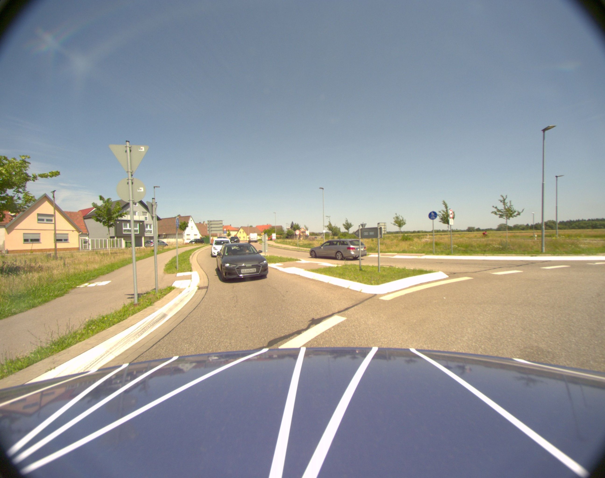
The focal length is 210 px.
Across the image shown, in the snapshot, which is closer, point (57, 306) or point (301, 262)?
point (57, 306)

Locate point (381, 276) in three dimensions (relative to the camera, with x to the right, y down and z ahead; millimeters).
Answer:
(2781, 1264, 7575)

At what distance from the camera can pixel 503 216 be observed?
26410 millimetres

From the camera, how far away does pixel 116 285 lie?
8.82 meters

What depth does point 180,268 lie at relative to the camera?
12.3 meters

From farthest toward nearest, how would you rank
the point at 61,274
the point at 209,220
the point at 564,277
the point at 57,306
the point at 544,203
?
the point at 209,220 > the point at 544,203 > the point at 61,274 > the point at 564,277 > the point at 57,306

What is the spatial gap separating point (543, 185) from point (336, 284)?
1758 cm

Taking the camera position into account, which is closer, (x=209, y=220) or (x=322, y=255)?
(x=322, y=255)

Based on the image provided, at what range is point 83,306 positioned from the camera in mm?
6082

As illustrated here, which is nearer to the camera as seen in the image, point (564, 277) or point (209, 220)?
point (564, 277)

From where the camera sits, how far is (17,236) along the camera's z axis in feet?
88.6

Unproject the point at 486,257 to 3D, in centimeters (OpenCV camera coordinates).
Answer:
(1109, 96, 1287)

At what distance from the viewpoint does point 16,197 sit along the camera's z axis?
8.72 metres

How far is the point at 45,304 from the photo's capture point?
622cm

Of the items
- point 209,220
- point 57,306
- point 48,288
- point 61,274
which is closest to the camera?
point 57,306

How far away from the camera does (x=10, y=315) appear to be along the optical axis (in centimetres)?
544

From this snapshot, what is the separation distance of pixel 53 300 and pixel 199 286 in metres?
4.10

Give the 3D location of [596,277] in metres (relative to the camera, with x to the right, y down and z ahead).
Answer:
(9.75, 1.21, 7.08)

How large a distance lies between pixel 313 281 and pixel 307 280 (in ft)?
1.35

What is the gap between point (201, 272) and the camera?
11283 millimetres

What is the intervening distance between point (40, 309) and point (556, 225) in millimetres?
42774

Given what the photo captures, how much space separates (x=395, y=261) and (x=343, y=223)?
53.0 meters

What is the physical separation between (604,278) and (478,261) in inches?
215
